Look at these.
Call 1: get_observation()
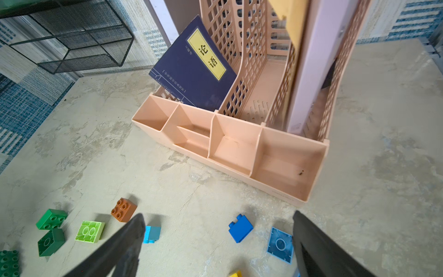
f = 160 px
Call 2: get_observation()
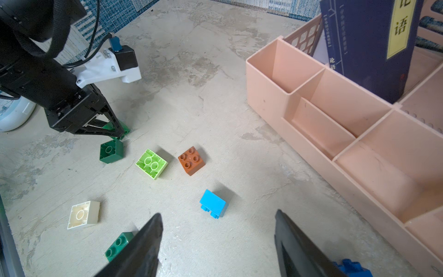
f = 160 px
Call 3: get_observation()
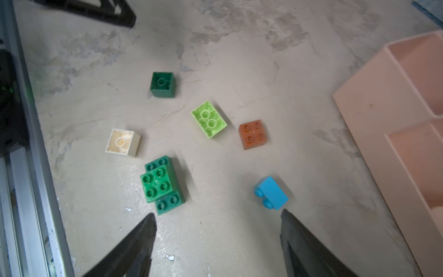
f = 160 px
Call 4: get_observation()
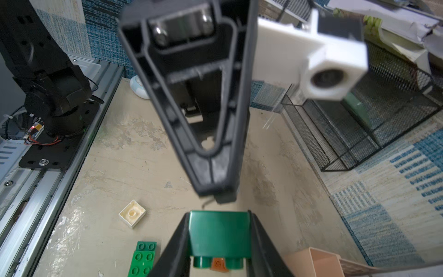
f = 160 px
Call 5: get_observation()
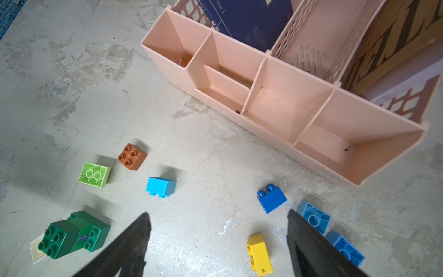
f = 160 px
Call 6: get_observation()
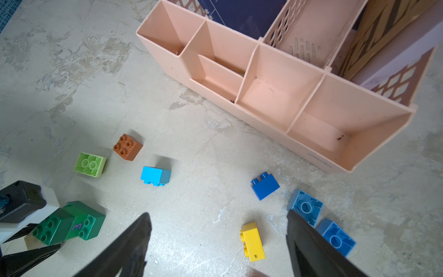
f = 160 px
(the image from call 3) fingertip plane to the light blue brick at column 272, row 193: 7.4 cm
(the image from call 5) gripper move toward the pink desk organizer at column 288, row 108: Right by 9.9 cm, up by 2.1 cm, forward by 16.0 cm
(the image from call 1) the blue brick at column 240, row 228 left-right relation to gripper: Right
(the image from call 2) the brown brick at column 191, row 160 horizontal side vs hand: Left
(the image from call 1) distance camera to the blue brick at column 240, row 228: 22.7 cm
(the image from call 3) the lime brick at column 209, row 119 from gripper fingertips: 15.1 cm
